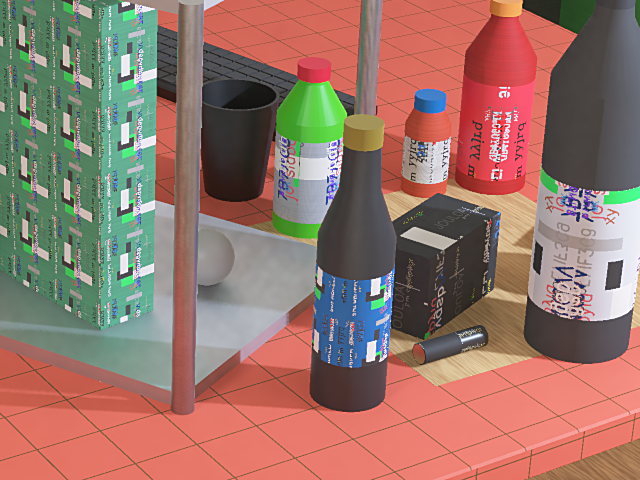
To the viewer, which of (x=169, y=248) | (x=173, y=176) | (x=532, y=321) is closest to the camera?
(x=532, y=321)

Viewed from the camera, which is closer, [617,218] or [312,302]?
[617,218]

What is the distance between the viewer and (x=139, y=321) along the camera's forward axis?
166.4 centimetres

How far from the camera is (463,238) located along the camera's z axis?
5.547 feet

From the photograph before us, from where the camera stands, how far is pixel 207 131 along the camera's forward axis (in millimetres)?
1880

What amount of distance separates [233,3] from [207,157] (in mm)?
550

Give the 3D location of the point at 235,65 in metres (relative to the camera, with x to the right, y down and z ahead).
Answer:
(-0.091, -0.187, 2.180)

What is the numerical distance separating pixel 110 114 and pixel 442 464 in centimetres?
37.0

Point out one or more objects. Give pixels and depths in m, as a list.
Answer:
- box [442,262]: 1.670 m

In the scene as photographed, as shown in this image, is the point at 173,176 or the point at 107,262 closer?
the point at 107,262

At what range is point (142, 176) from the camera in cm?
161.8

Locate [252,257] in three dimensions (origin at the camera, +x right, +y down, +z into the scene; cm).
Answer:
(-5.9, 1.5, 177.9)

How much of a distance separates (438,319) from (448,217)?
91mm

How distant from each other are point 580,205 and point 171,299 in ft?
1.16

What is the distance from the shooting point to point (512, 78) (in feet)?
6.23

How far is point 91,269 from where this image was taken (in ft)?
5.35

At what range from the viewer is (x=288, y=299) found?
1.71 metres

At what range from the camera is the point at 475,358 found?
1661 millimetres
